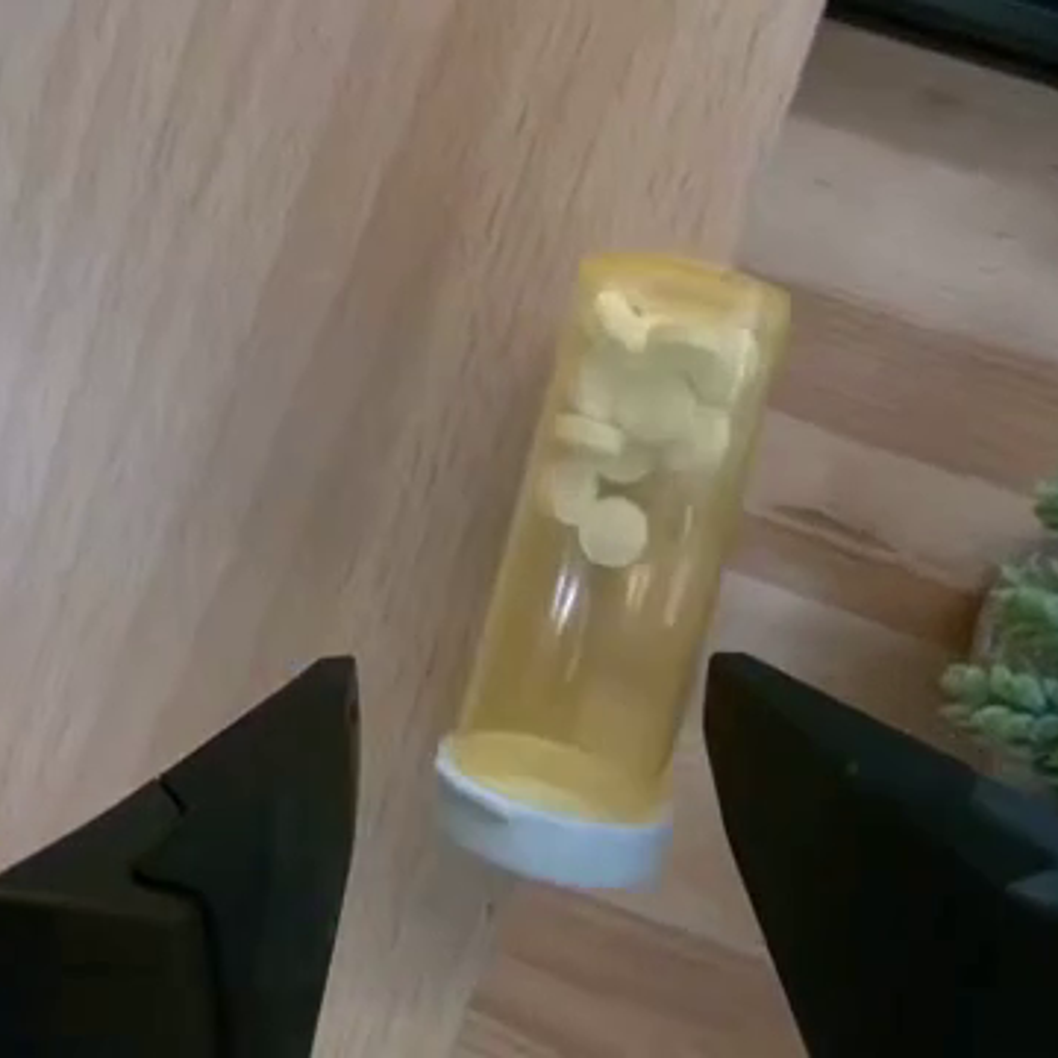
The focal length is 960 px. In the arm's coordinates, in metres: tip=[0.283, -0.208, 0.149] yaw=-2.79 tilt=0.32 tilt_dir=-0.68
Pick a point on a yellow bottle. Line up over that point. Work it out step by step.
Yellow bottle: pixel (618, 559)
Spot straight below the gripper: (549, 690)
Error right in the image ≈ 0.008 m
Error up in the image ≈ 0.015 m
Image right, in the arm's axes = (cos(yaw), sin(yaw)) = (cos(-2.79), sin(-2.79)) = (-0.939, -0.344)
Image up, in the arm's axes = (-sin(yaw), cos(yaw)) = (0.344, -0.939)
Move = error right × image right + error up × image up = 0.008 × (-0.939, -0.344) + 0.015 × (0.344, -0.939) = (-0.002, -0.017) m
New position = tip + move = (0.283, -0.208) + (-0.002, -0.017) = (0.281, -0.225) m
Distance to move = √((-0.002)² + (-0.017)²) = 0.017 m
Lined up before moving (within 0.02 m)? 0.017 < 0.02, so yes
